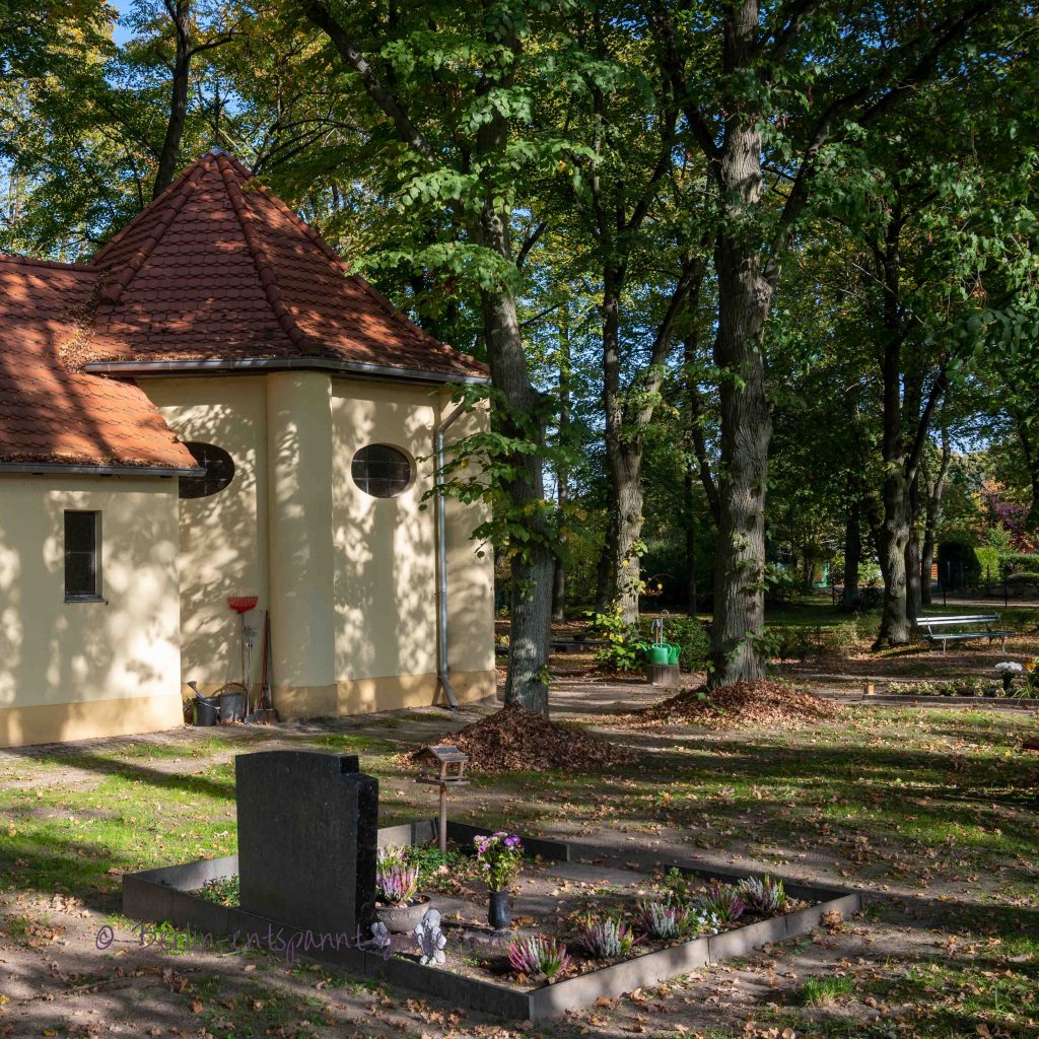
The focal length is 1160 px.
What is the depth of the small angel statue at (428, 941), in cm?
659.0
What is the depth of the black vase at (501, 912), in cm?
724.2
